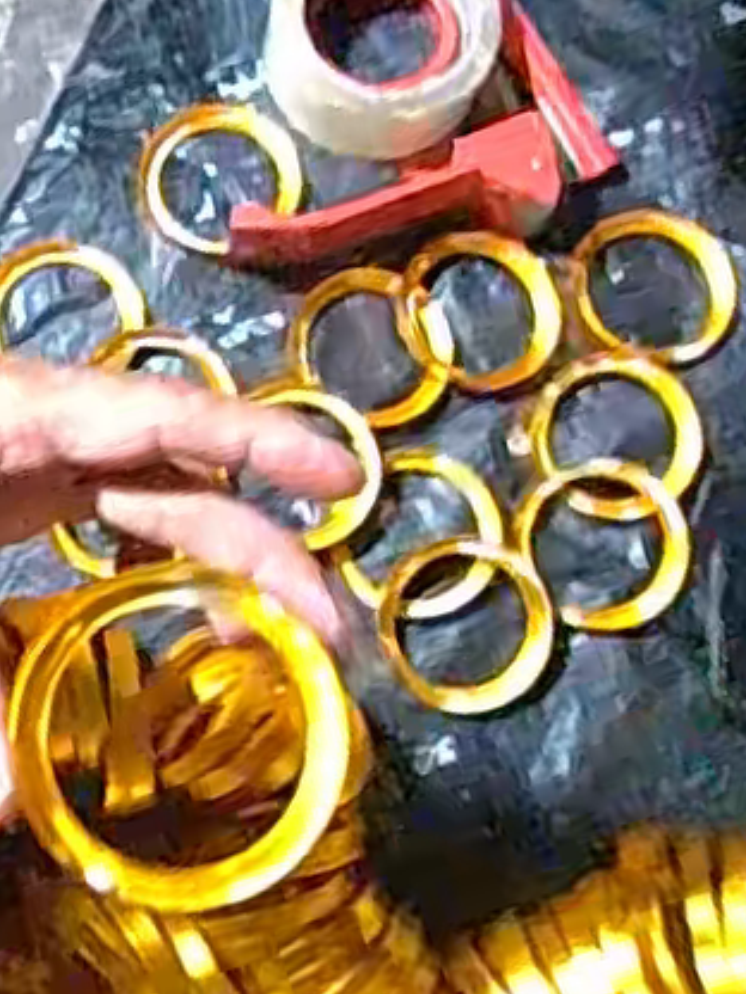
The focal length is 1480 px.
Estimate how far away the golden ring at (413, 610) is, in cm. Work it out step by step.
Endpoints: (375, 626), (558, 626)
True size ≈ 7.7 cm
Apparent size = 558 − 375 = 183 px
Depth = focal length × true size ÷ apparent size = 1480 × 7.7 ÷ 183 = 62.3 cm
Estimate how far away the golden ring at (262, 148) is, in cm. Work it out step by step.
Endpoints: (139, 181), (305, 181)
True size ≈ 7.6 cm
Apparent size = 305 − 139 = 166 px
Depth = focal length × true size ÷ apparent size = 1480 × 7.6 ÷ 166 = 67.8 cm
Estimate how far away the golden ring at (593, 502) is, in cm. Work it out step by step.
Endpoints: (605, 460), (605, 637)
True size ≈ 7.6 cm
Apparent size = 637 − 460 = 177 px
Depth = focal length × true size ÷ apparent size = 1480 × 7.6 ÷ 177 = 63.5 cm
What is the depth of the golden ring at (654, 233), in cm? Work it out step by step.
Endpoints: (572, 287), (740, 287)
True size ≈ 7.6 cm
Apparent size = 740 − 572 = 168 px
Depth = focal length × true size ÷ apparent size = 1480 × 7.6 ÷ 168 = 67.0 cm
